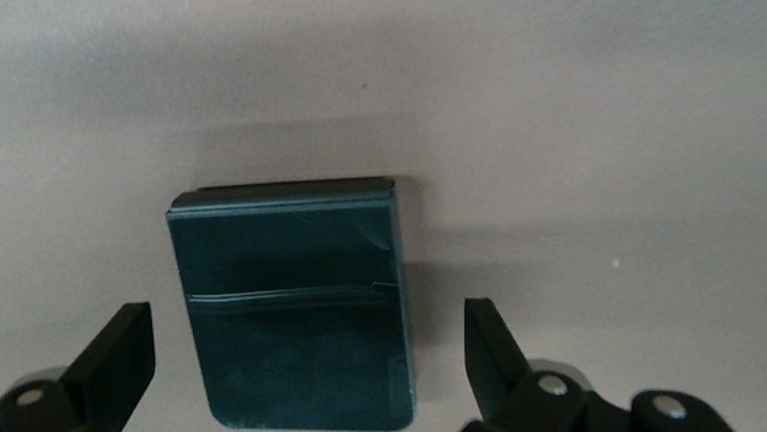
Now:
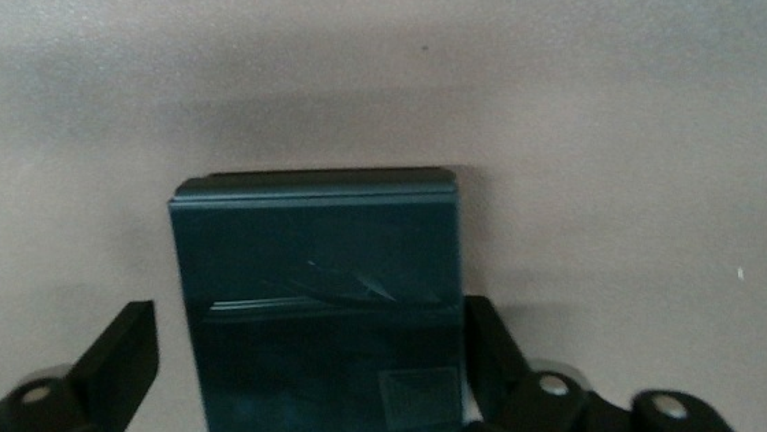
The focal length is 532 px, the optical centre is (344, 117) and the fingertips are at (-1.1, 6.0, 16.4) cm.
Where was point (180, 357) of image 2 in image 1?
[180, 335]
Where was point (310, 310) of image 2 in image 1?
[284, 302]
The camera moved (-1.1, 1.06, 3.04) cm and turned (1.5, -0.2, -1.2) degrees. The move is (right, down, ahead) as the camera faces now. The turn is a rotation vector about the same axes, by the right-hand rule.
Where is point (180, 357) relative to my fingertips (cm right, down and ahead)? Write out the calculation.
Same point in image 1: (180, 335)
Lens distortion: small
Without the rotation = (180, 335) rotated by (-1.5, 0.2, 1.2) degrees = (176, 348)
Parallax in y = 348 − 357 = -9 px, too small to triangulate
Estimated depth ≈ 15.7 cm
Right of the camera = (x − centre x) × depth ÷ focal length = (180 − 344) × 15.7 ÷ 532 = -4.8 cm
Down from the camera = (y − centre y) × depth ÷ focal length = (357 − 117) × 15.7 ÷ 532 = 7.1 cm
Offset = (right, down, depth) − fingertips = (-4.8, 7.1, 15.7) − (-1.1, 6.0, 16.4) = (-3.7, 1.1, -0.7) cm
Is that point where the fingertips would close? maybe
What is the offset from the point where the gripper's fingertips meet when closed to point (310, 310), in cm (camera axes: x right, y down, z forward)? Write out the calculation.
Same point in image 1: (284, 302)
Lens distortion: small
Without the rotation = (284, 302) rotated by (-1.5, 0.2, 1.2) degrees = (281, 316)
Parallax in x = 281 − 310 = -29 px
Pixels from centre = 281 − 344 = -63 px
Depth = (focal length × move right − pixels from centre × move ahead) ÷ parallax = (532 × (-1.1) − (-63) × 3.04) ÷ (-29) = (-585.2 − (-191.52)) ÷ (-29) = -393.68 ÷ (-29) = 13.6 cm
Right of the camera = (x − centre x) × depth ÷ focal length = (310 − 344) × 13.6 ÷ 532 = -0.9 cm
Down from the camera = (y − centre y) × depth ÷ focal length = (310 − 117) × 13.6 ÷ 532 = 4.9 cm
Offset = (right, down, depth) − fingertips = (-0.9, 4.9, 13.6) − (-1.1, 6.0, 16.4) = (0.2, -1.1, -2.8) cm
Is that point where the fingertips would close? maybe
